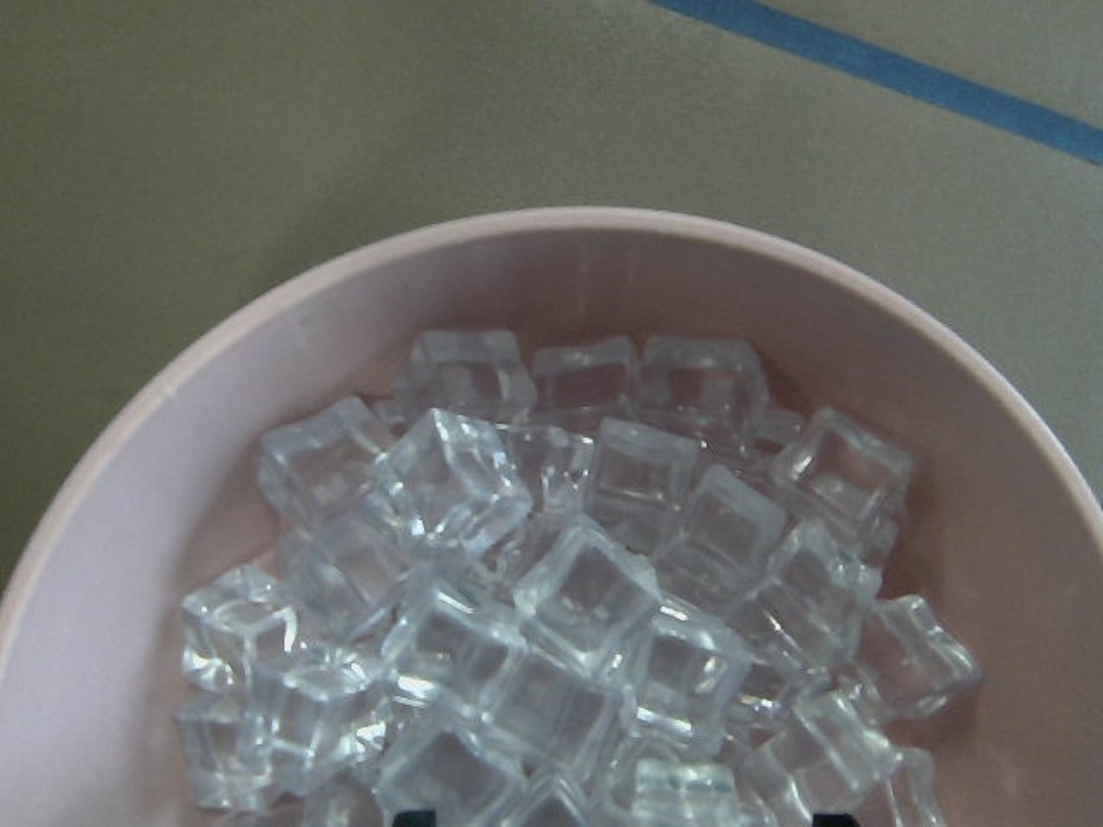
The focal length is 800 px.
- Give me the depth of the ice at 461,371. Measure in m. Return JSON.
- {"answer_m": 0.17}
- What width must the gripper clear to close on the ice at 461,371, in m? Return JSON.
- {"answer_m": 0.02}
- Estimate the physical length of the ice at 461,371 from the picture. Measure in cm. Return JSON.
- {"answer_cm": 3}
